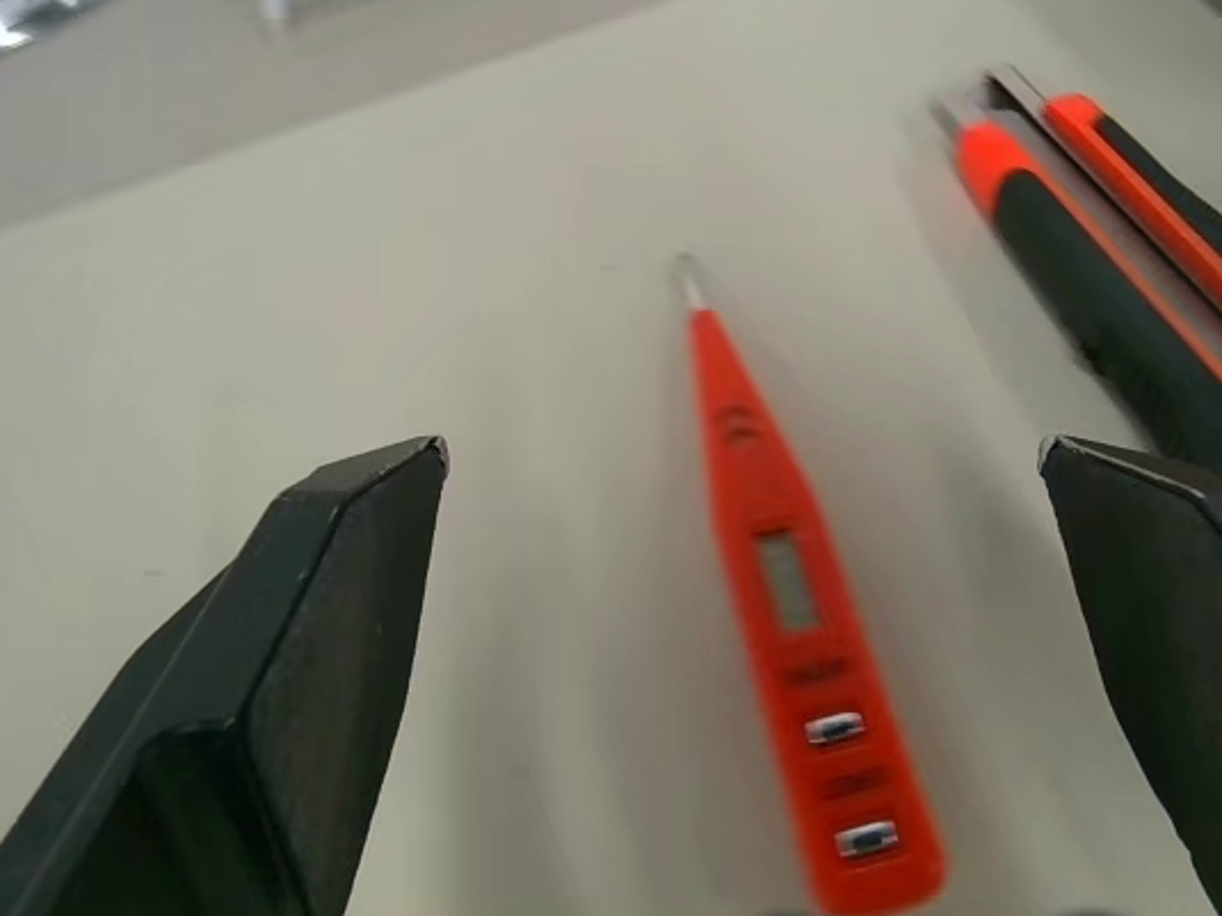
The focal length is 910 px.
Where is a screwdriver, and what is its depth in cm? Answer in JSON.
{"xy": [859, 809], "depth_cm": 11.9}
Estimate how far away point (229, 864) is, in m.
0.062
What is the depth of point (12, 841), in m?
0.054
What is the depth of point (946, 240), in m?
0.187
